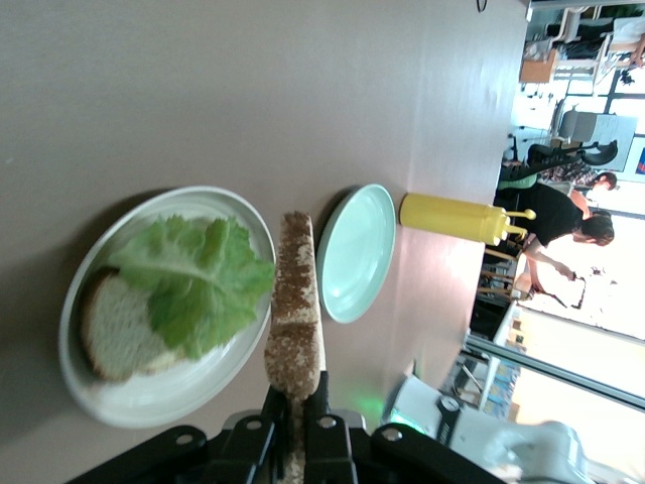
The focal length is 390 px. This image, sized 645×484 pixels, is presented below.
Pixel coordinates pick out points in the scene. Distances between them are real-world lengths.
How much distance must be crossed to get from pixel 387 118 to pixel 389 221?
15.6cm

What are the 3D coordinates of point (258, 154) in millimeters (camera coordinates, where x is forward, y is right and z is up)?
(381, -66, 89)

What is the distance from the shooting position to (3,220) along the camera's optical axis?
0.735 ft

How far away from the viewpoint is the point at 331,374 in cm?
62.5

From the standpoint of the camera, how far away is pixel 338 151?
496 mm

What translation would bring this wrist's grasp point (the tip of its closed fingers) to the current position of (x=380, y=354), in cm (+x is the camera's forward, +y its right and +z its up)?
(62.8, 12.1, -15.7)

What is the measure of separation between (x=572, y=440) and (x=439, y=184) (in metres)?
0.62

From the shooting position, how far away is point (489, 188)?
132.9 cm

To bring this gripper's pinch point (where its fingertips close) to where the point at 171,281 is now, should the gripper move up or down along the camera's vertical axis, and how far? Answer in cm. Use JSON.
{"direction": "up", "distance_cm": 3.5}

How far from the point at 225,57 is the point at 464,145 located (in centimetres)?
76.4

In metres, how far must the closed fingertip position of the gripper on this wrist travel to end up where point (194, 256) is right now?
0.17

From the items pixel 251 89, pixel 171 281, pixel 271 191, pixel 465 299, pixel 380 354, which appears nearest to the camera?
pixel 171 281

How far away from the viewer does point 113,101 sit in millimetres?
259

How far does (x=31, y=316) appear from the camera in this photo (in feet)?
0.81

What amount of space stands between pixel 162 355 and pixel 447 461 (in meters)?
0.28

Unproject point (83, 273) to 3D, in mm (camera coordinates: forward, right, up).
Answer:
(253, -159, -18)

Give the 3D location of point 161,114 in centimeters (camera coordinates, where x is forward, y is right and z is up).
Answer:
(29.0, -12.2, 9.8)

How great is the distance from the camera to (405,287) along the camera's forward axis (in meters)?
0.83

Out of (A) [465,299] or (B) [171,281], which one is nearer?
(B) [171,281]

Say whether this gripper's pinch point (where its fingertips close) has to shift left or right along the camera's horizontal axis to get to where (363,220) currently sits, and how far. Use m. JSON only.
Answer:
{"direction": "right", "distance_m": 0.066}

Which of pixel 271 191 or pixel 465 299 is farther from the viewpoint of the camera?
pixel 465 299

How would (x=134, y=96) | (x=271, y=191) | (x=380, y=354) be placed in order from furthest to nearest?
1. (x=380, y=354)
2. (x=271, y=191)
3. (x=134, y=96)

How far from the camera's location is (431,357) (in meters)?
1.17

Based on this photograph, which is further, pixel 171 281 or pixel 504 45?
pixel 504 45

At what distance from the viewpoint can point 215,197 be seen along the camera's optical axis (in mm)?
324

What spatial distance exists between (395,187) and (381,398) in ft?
1.58

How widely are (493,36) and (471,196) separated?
1.352 ft
